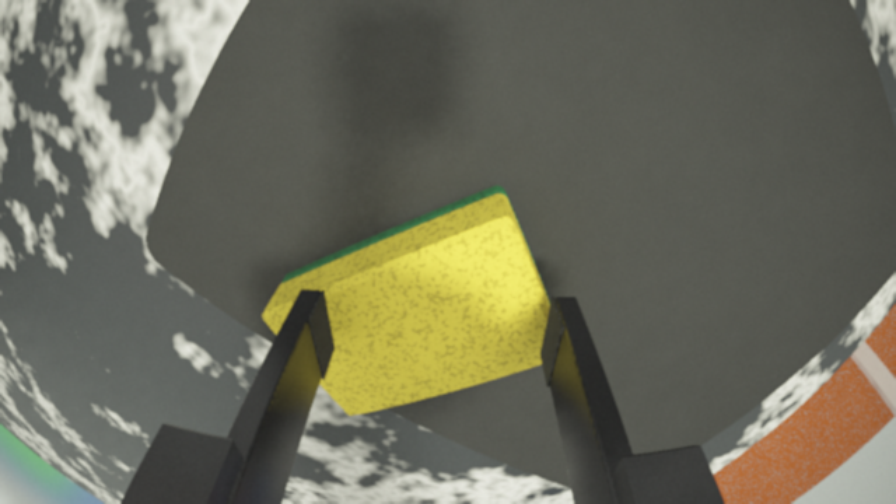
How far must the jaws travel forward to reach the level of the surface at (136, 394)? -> roughly 35 mm
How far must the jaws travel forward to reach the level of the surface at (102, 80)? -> roughly 32 mm
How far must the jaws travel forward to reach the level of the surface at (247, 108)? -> roughly 30 mm
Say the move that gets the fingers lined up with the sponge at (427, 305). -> 3 mm to the left; 4 mm up
